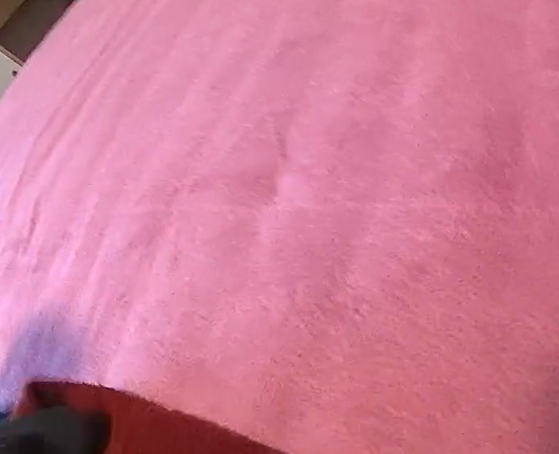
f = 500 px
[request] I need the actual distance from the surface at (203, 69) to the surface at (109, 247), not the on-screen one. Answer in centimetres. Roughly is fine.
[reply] Approx. 13 cm
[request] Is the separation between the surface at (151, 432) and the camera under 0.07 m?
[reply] No
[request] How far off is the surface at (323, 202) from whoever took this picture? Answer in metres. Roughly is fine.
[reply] Approx. 0.17 m
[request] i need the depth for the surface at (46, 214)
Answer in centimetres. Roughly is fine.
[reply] Approx. 32 cm
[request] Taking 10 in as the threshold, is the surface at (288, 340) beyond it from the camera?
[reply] No
